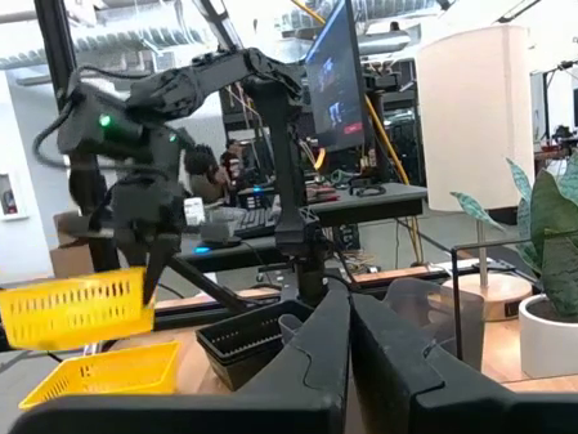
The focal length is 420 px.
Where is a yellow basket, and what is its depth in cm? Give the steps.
Pixel: (133, 371)
Edges: (43, 381), (177, 367)
Apparent size = sqrt((177 - 43)^2 + (381 - 367)^2) = 135 px
Real size ≈ 15.8 cm
Distance = focal length * real size / apparent size = 420 * 15.8 / 135 = 49.2 cm
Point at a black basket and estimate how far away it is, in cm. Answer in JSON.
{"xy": [240, 341], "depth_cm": 55.8}
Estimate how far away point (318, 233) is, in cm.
75.4
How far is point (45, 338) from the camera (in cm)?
43.8
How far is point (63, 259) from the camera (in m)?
3.650
